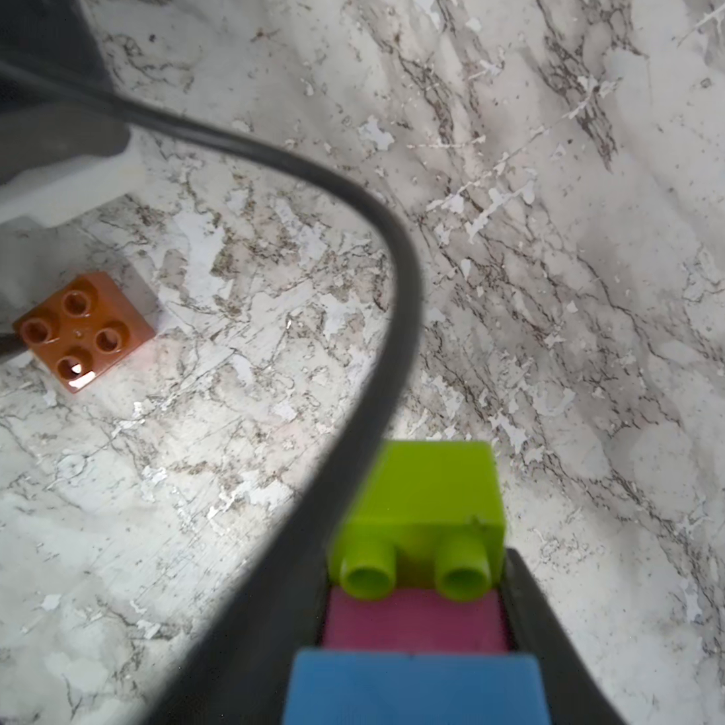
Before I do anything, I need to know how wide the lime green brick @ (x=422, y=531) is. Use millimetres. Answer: 26mm
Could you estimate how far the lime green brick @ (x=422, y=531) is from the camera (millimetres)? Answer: 72mm
